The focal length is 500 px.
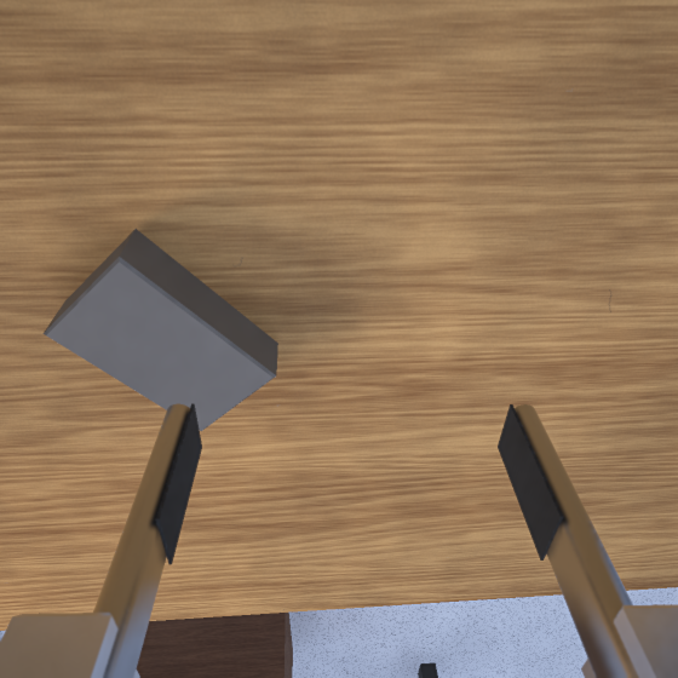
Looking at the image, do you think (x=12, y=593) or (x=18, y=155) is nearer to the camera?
(x=18, y=155)

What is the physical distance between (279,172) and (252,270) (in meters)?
0.04

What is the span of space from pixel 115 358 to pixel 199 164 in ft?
0.24

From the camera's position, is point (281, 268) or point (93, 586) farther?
point (93, 586)

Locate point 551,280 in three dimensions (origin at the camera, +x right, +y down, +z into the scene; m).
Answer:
(0.083, -0.023, 0.196)

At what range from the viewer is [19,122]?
0.15 metres

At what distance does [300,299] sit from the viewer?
0.637 ft

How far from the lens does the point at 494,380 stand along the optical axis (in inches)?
8.94

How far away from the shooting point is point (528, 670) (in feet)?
7.42

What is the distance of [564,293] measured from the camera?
20.1cm

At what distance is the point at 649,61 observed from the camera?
0.15m

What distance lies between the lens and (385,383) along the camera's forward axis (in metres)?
0.22

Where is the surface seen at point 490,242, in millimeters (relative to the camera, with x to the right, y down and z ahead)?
(56, -35, 185)

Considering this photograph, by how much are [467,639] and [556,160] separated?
2.29m

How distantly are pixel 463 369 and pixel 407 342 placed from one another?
0.102 feet

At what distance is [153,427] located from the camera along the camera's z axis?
0.23 m

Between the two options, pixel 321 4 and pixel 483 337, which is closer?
pixel 321 4
